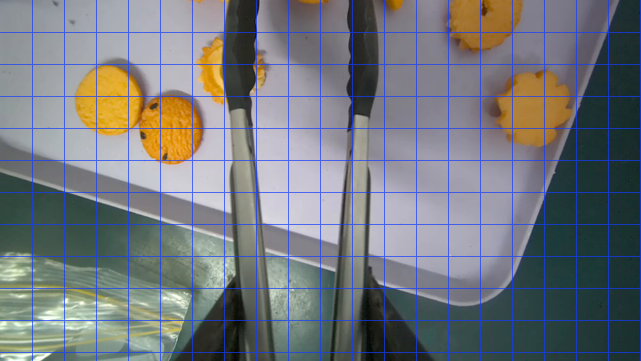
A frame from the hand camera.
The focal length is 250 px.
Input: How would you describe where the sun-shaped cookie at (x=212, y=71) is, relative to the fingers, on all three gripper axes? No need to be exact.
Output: 0.06 m to the left, 0.06 m up and 0.10 m forward, relative to the hand.
